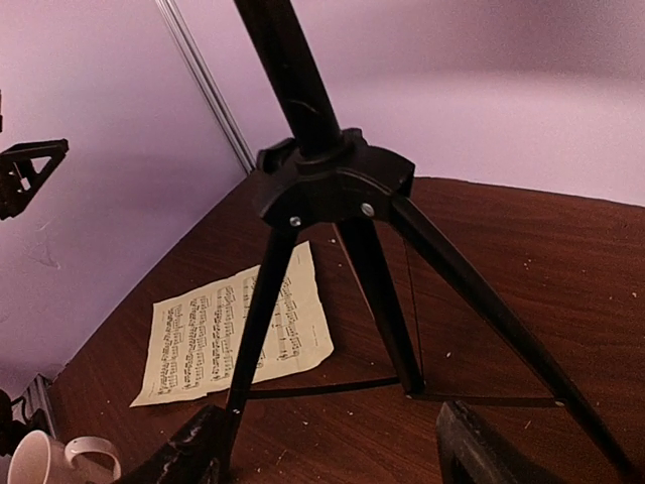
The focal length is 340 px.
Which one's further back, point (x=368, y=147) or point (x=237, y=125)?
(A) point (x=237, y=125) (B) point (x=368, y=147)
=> A
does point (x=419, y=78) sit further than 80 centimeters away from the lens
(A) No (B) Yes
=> A
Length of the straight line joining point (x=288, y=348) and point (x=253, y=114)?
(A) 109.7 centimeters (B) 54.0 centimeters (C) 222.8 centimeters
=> B
